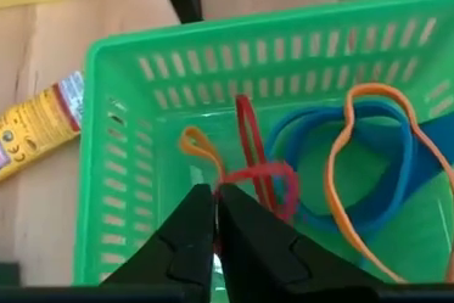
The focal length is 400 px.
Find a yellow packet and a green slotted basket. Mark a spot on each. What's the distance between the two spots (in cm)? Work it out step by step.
Yellow packet: pixel (22, 135), depth: about 19.7 cm
Green slotted basket: pixel (113, 166), depth: about 15.8 cm
Gap across the image: about 5.4 cm
Depth gap = 19.7 - 15.8 = 3.9 cm
Distance = sqrt(gap across the image^2 + depth gap^2) = sqrt(5.4^2 + 3.9^2) = 6.7 cm
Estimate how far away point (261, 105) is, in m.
0.194
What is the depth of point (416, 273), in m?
0.159
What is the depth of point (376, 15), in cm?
14.3
